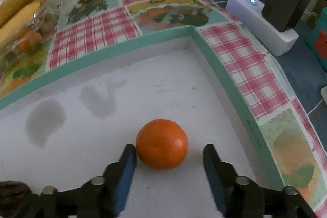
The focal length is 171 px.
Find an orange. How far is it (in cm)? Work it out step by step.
Location: (161, 144)
Edge pixels: (135, 145), (188, 145)
Apparent span = 188 - 135 = 53 px
Physical span ≈ 3.4 cm
Distance = focal length · physical span / apparent span = 171 · 3.4 / 53 = 11.0 cm
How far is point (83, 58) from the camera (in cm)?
13.7
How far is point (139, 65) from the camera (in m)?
0.164
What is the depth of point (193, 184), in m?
0.119
